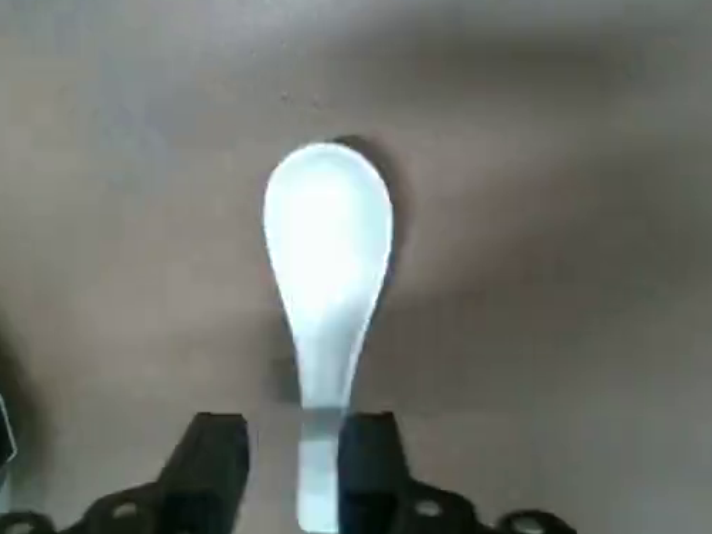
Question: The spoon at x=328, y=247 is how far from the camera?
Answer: 15.7 cm

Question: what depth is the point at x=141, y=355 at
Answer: 20.3 cm

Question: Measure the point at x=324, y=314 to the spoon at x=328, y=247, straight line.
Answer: 2.1 cm

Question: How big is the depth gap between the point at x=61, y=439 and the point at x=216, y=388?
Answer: 3.1 cm

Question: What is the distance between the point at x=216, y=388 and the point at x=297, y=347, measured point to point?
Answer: 4.8 cm

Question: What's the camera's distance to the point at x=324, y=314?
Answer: 16.4 cm

